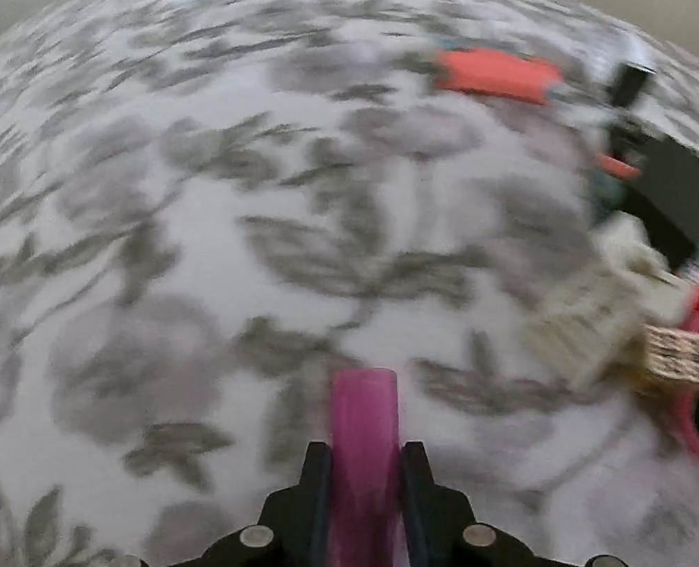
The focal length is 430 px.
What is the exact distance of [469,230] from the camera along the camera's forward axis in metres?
0.166

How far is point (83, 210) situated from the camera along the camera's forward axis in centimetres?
17.6

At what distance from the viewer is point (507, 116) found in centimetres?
20.9

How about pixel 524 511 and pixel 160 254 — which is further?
pixel 160 254

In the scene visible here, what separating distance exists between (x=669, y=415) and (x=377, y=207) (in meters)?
0.142

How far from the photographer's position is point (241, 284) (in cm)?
15.2

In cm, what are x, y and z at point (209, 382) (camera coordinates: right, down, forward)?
(-4.6, 3.1, 13.2)

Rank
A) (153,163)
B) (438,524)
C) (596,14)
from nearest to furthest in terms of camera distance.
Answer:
(438,524) → (153,163) → (596,14)

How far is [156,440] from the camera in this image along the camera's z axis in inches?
4.78

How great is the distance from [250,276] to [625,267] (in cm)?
12.5

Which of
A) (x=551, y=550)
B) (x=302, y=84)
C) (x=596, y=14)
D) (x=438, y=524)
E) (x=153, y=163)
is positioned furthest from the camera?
(x=596, y=14)

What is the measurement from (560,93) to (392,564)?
0.874ft

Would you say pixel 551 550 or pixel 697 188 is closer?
pixel 551 550

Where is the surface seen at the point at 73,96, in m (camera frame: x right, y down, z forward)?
(-0.195, -0.142, 0.241)

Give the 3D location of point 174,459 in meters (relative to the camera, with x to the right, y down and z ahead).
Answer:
(-0.056, 0.053, 0.119)

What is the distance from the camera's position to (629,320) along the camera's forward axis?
10.8 centimetres

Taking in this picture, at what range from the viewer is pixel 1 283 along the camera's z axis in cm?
15.6

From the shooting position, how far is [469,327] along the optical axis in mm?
143

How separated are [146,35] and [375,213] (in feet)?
0.908

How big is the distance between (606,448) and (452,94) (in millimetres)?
190

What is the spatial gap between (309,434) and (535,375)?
3.06 inches

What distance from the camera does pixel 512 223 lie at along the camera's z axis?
0.553 feet

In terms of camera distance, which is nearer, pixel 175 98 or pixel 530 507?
pixel 530 507
